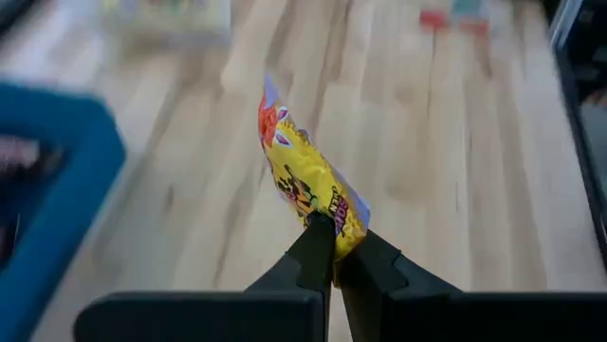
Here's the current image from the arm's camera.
[request] please estimate depth for pixel (340, 156)
A: 64.5 cm
B: 34.3 cm
[reply] B
[request] How much depth separates pixel (266, 196) from pixel (547, 54)?
A: 13.9 cm
B: 22.2 cm
[reply] A
[request] Nearer to camera: pixel (561, 76), or pixel (223, 271)?
A: pixel (561, 76)
B: pixel (223, 271)
[reply] B
[request] Tell me which of pixel (455, 62) and pixel (497, 206) sits nearer to the lens.
A: pixel (455, 62)
B: pixel (497, 206)
[reply] B
[request] How far off is pixel (340, 156) from pixel (266, 196)?
A: 9.4 cm
B: 19.5 cm
C: 4.5 cm
[reply] A
[request] What's the as-the-crow-flies distance from pixel (547, 54) to pixel (223, 271)?
A: 252.4 cm
B: 53.9 cm
C: 116.7 cm
[reply] B
